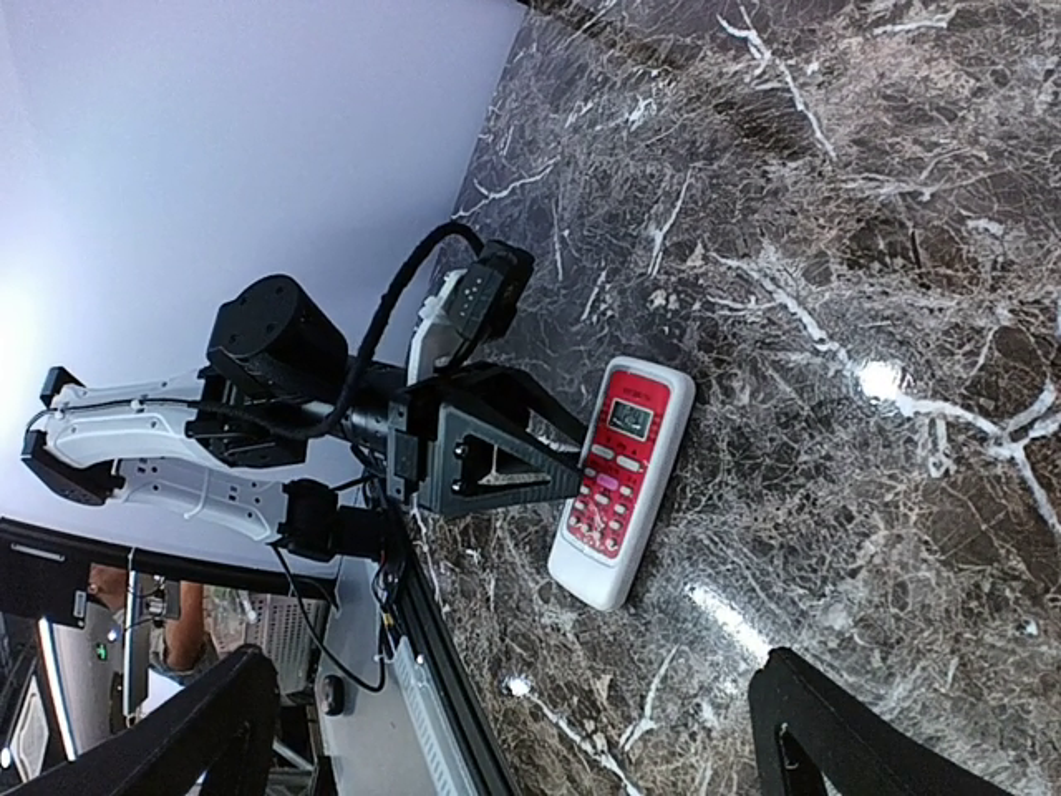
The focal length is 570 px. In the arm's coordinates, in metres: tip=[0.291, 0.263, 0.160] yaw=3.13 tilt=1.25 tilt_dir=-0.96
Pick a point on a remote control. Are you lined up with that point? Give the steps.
Remote control: at (642, 410)
Going straight down, the gripper lands at: (885, 633)
Offset right in the picture: about -0.102 m
Offset up in the picture: about 0.123 m
Picture right, in the arm's axes = (cos(yaw), sin(yaw)) = (cos(3.13), sin(3.13)) = (-1.000, 0.012)
Picture up, in the arm's axes = (-sin(yaw), cos(yaw)) = (-0.012, -1.000)
Move = offset right * picture right + offset up * picture up = -0.102 * (-1.000, 0.012) + 0.123 * (-0.012, -1.000) = (0.101, -0.124) m
Goal = tip + move = (0.291, 0.263) + (0.101, -0.124) = (0.392, 0.139) m
Distance to move = sqrt(0.101^2 + (-0.124)^2) = 0.160 m
Lined up (within 0.02 m)? 0.160 >= 0.02, so no
